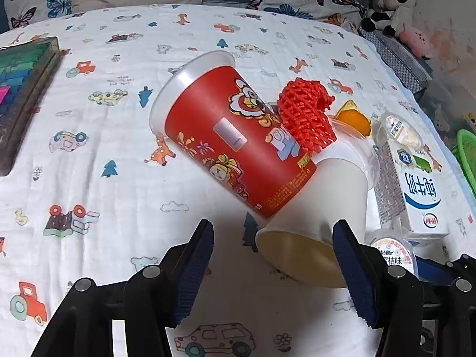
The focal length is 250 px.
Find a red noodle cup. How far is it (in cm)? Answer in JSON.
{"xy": [206, 109], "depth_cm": 15.7}
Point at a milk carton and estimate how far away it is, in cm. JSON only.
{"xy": [408, 196], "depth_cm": 20.5}
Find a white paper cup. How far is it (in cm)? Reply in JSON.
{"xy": [295, 240], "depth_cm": 14.2}
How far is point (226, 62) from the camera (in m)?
0.175
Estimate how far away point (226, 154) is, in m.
0.161
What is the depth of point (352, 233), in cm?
10.0
